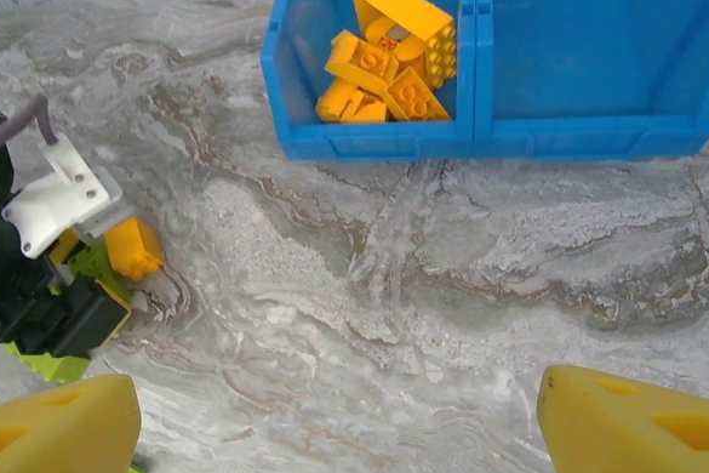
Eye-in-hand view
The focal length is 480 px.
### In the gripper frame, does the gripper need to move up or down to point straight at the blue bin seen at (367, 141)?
To aim directly at the blue bin seen at (367, 141), the end effector must shift, in its own frame, down.

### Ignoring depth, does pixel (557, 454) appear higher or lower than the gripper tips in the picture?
In the picture, pixel (557, 454) appears lower than the gripper tips.

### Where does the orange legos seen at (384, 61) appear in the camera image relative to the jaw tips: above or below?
The orange legos seen at (384, 61) appears above the jaw tips in the camera image.

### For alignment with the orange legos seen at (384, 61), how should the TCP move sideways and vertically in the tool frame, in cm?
Approximately 4.5 cm to the right and 1.7 cm up.

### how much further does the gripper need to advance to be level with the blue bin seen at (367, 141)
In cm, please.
29.1 cm from the fingertips.

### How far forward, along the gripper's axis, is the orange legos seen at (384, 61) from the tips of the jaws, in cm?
35.2 cm from the fingertips.

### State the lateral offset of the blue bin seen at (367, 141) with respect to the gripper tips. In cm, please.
2.8 cm to the right, more or less.

